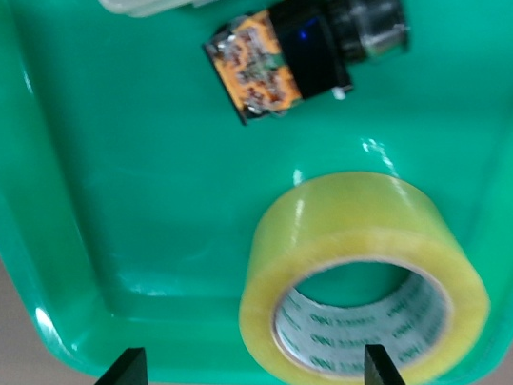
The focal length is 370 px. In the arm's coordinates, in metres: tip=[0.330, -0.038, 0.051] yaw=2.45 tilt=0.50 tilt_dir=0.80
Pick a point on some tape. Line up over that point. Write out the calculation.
Tape: at (364, 286)
Going straight down, the gripper lands at: (259, 332)
Gap right in the picture ~ 0.058 m
Gap up in the picture ~ -0.017 m, after correcting for the viewing angle (in raw pixels, the point is above the landing spot)
Picture right, in the arm's axes = (cos(yaw), sin(yaw)) = (cos(2.45), sin(2.45)) = (-0.770, 0.638)
Picture up, in the arm's axes = (-sin(yaw), cos(yaw)) = (-0.638, -0.770)
Move = gap right * picture right + gap up * picture up = 0.058 * (-0.770, 0.638) + (-0.017) * (-0.638, -0.770) = (-0.034, 0.050) m
New position = tip + move = (0.330, -0.038) + (-0.034, 0.050) = (0.296, 0.012) m
Length of the move = sqrt((-0.034)**2 + 0.050**2) = 0.060 m
Lined up to begin with (within 0.02 m)? 0.060 >= 0.02, so no
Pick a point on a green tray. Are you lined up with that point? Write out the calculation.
Green tray: at (145, 171)
Going straight down, the gripper lands at: (259, 332)
Gap right in the picture ~ -0.058 m
Gap up in the picture ~ 0.059 m
Picture right, in the arm's axes = (cos(yaw), sin(yaw)) = (cos(2.45), sin(2.45)) = (-0.770, 0.638)
Picture up, in the arm's axes = (-sin(yaw), cos(yaw)) = (-0.638, -0.770)
Move = gap right * picture right + gap up * picture up = -0.058 * (-0.770, 0.638) + 0.059 * (-0.638, -0.770) = (0.007, -0.082) m
New position = tip + move = (0.330, -0.038) + (0.007, -0.082) = (0.337, -0.120) m
Length of the move = sqrt(0.007**2 + (-0.082)**2) = 0.082 m
Lined up (within 0.02 m)? 0.082 >= 0.02, so no
